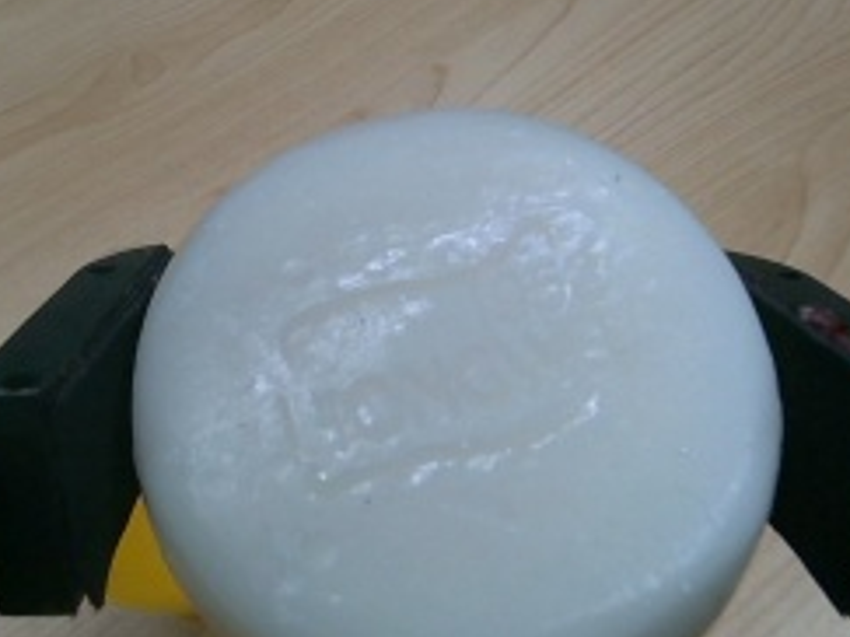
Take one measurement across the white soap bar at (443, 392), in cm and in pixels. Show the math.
Actual size ≈ 6.0 cm
Edges: (134, 392), (774, 392)
Apparent size = 774 - 134 = 640 px
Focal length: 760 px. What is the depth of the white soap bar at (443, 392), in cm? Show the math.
Distance = focal length * actual size / apparent size = 760 * 6.0 / 640 = 7.1 cm
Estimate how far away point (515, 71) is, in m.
0.25
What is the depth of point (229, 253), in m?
0.08
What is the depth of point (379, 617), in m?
0.06
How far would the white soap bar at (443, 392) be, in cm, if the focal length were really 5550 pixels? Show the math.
Distance = focal length * actual size / apparent size = 5550 * 6.0 / 640 = 52.0 cm
